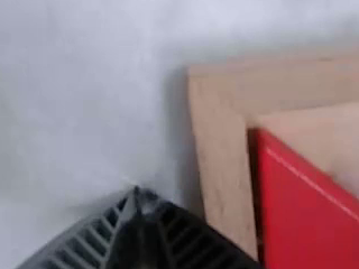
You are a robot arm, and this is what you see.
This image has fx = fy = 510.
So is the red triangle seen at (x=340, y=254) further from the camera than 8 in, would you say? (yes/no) No
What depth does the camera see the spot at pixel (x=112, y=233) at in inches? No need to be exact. Approximately 4 in
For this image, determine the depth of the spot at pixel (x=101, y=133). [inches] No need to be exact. Approximately 4 in
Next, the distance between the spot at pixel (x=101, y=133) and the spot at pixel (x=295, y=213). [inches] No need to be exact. Approximately 2 in
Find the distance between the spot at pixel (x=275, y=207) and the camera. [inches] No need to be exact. Approximately 5 in
